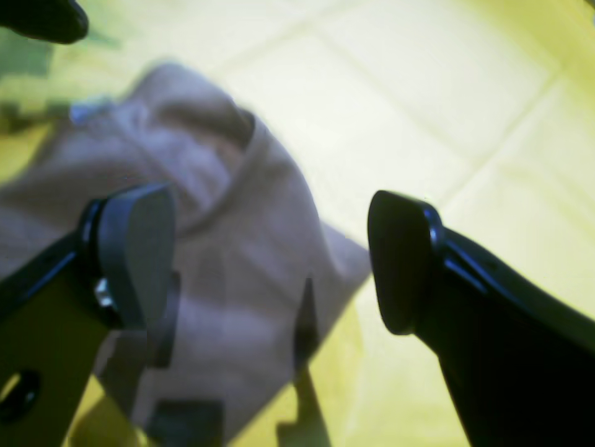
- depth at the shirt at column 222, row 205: 172 millimeters
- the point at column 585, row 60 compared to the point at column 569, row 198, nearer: the point at column 569, row 198
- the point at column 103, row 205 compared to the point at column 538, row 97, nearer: the point at column 103, row 205
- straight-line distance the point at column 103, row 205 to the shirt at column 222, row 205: 98 millimeters
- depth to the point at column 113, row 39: 277 millimeters
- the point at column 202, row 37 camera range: 301 millimeters
